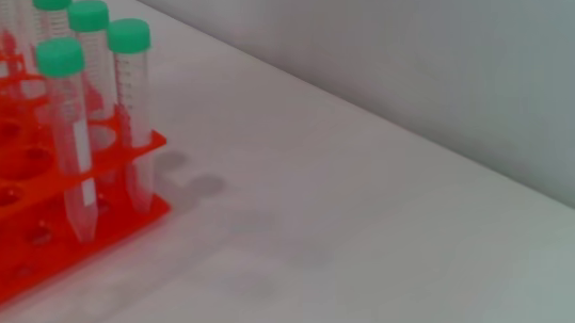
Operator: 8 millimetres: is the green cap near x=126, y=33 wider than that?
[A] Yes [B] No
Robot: [A]
